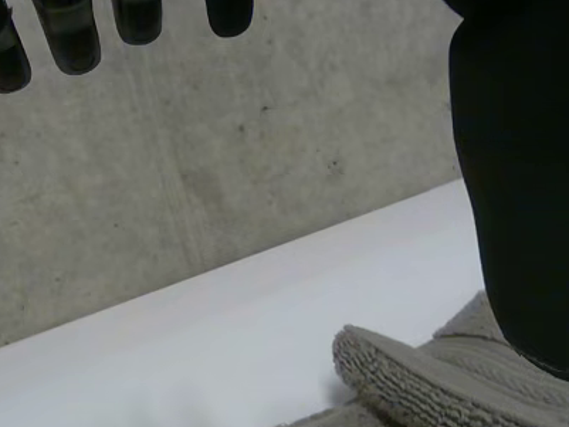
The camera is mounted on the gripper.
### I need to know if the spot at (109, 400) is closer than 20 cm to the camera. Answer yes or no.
no

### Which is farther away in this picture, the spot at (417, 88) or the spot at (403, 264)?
The spot at (417, 88) lies farther out.

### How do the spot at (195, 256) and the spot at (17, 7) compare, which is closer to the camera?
That would be the spot at (17, 7).

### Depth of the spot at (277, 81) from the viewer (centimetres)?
Roughly 69.1 cm.

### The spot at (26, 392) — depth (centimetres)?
Its depth is about 47.6 cm.

